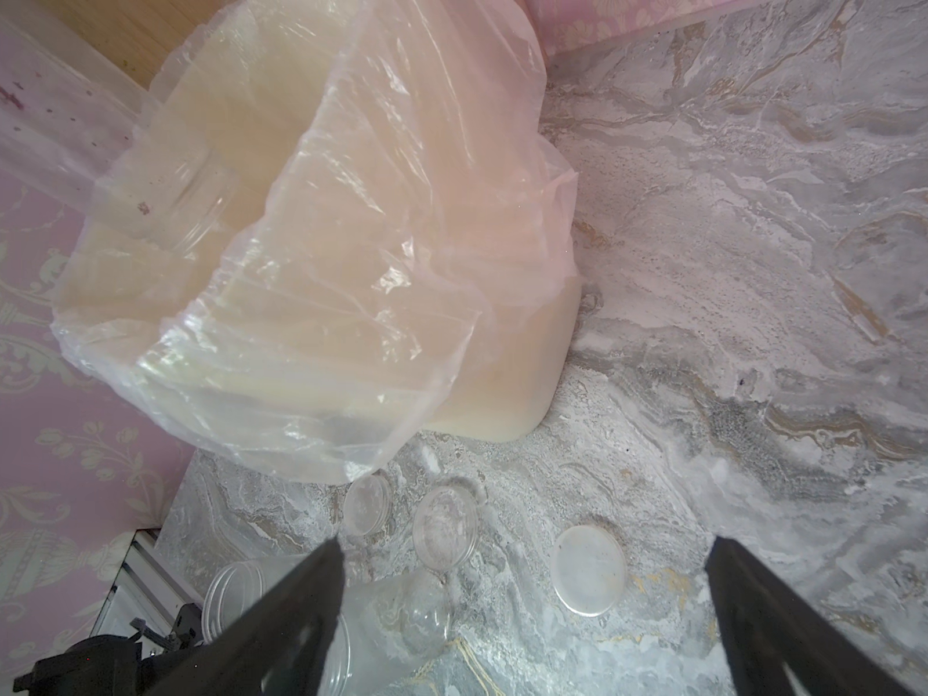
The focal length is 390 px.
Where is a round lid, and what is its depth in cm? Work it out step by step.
Pixel: (589, 564)
Endpoints: (551, 571), (625, 571)
Size in the image = 625 - 551 = 74 px
True size ≈ 5.7 cm
Depth = focal length · true size / size in the image = 390 · 5.7 / 74 = 30.0 cm
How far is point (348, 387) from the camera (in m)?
0.145
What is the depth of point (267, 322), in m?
0.123
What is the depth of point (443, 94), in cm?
15.3
